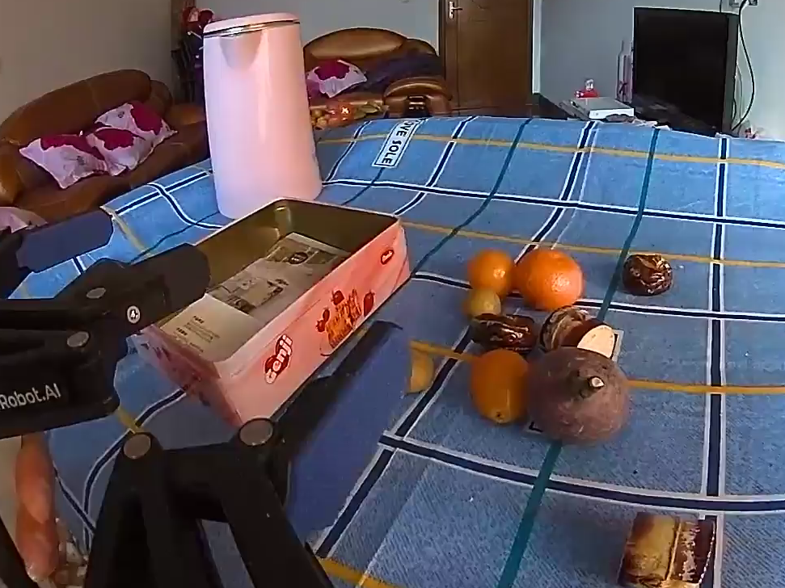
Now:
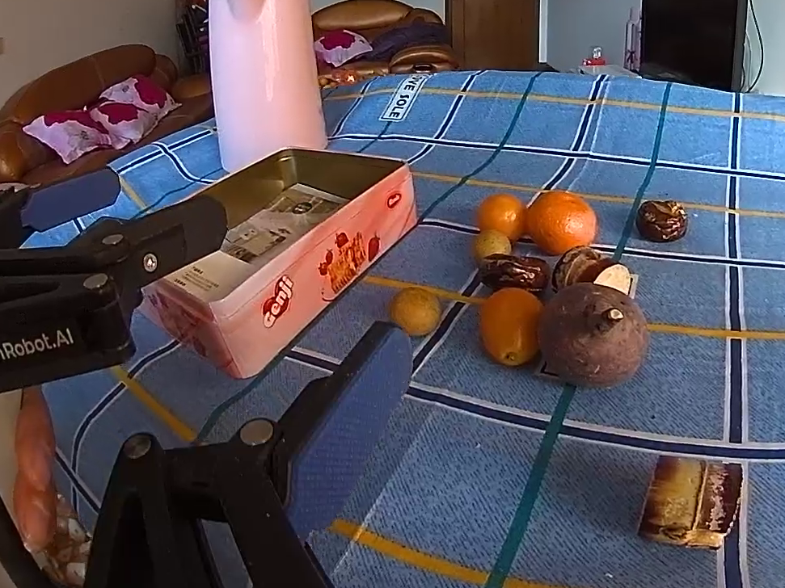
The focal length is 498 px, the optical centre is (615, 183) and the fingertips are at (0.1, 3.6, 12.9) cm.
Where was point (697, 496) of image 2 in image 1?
[670, 551]
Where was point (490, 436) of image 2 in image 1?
[482, 490]
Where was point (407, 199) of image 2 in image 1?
[400, 255]
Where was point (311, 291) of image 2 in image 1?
[310, 347]
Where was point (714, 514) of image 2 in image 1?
[686, 566]
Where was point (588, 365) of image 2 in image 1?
[573, 426]
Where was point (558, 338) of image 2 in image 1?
[544, 401]
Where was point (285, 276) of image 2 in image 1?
[285, 335]
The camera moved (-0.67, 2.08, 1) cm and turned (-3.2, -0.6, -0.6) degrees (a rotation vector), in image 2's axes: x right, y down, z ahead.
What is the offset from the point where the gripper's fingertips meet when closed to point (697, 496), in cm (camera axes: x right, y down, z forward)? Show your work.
Match in image 1: (670, 551)
Lens distortion: significant, but it mostly cancels in the depth
Without the rotation = (670, 551) rotated by (3.2, 0.6, 0.6) degrees = (670, 511)
Disparity in x = 670 − 697 = -27 px
Pixels from centre = 670 − 615 = 55 px
Depth = (focal length × move right − pixels from centre × move ahead) ÷ disparity = (498 × (-0.67) − 55 × 1) ÷ (-27) = (-333.66 − 55) ÷ (-27) = -388.66 ÷ (-27) = 14.4 cm
Right of the camera ≈ 2.8 cm
Down from the camera ≈ 10.7 cm
From the fingertips = (right, down, depth) − fingertips = (2.8, 10.7, 14.4) − (0.1, 3.6, 12.9) = (2.7, 7.1, 1.5) cm
If I closed now, would that point be between the fingertips? no
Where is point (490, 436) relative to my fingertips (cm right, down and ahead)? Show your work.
Match in image 1: (482, 490)
Lens distortion: too large to triangulate
Estimated depth ≈ 18.5 cm
Right of the camera ≈ -5.2 cm
Down from the camera ≈ 10.7 cm
From the fingertips = (right, down, depth) − fingertips = (-5.2, 10.7, 18.5) − (0.1, 3.6, 12.9) = (-5.3, 7.1, 5.6) cm
If I closed now, would that point be between the fingertips? no
